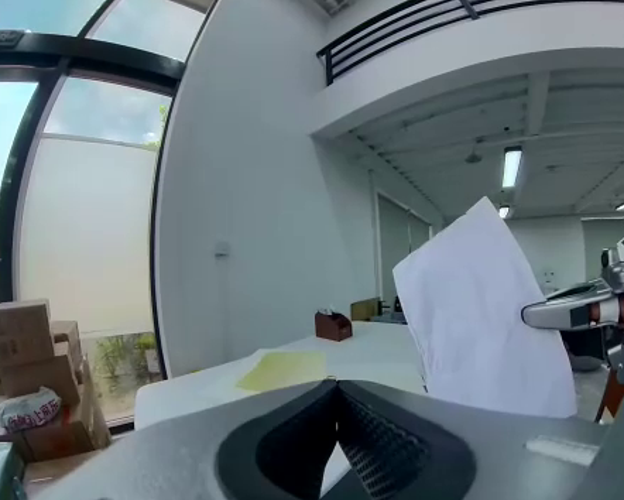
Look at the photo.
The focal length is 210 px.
paper visible?
Yes.
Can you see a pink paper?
No.
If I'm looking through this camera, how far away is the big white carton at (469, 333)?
No big white carton in view, so I can't say.
